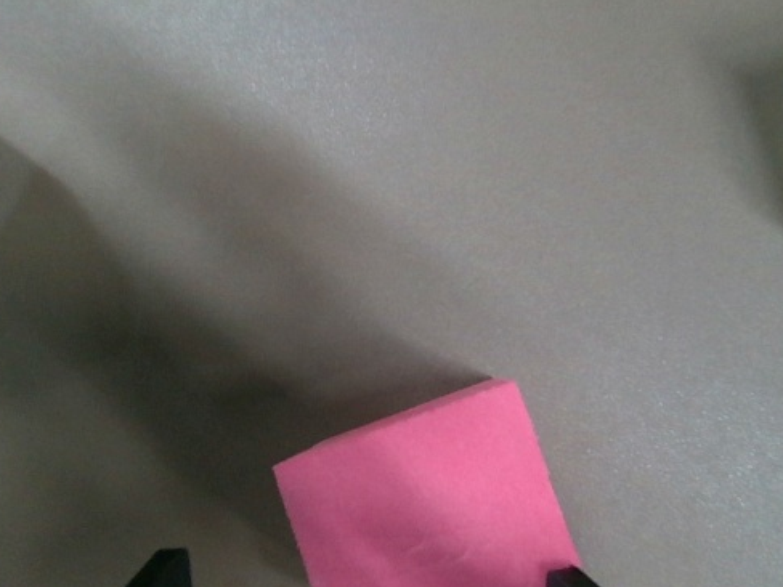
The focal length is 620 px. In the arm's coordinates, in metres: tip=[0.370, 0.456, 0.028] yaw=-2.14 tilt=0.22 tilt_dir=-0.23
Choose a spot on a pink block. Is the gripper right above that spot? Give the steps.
Pink block: at (429, 520)
Where the gripper would land: (375, 555)
Gap right in the picture ≈ 0.016 m
Gap up in the picture ≈ 0.015 m
Picture right, in the arm's axes = (cos(yaw), sin(yaw)) = (cos(-2.14), sin(-2.14)) = (-0.539, -0.842)
Picture up, in the arm's axes = (-sin(yaw), cos(yaw)) = (0.842, -0.539)
Move = gap right × picture right + gap up × picture up = 0.016 × (-0.539, -0.842) + 0.015 × (0.842, -0.539) = (0.004, -0.022) m
Target = tip + move = (0.370, 0.456) + (0.004, -0.022) = (0.374, 0.434) m
Length of the move = √(0.004² + (-0.022)²) = 0.022 m
Lined up (within 0.02 m)? 0.022 ≥ 0.02, so no
